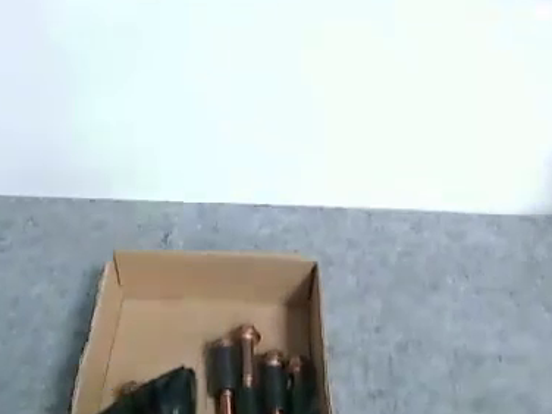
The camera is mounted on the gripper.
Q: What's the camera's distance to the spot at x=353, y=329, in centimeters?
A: 50.8 cm
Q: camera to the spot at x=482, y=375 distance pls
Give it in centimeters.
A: 48.3 cm
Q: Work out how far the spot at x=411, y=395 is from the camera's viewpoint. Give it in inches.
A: 18.3 in
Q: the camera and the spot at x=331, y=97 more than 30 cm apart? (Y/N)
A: Y
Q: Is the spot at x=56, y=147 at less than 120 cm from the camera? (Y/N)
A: Y
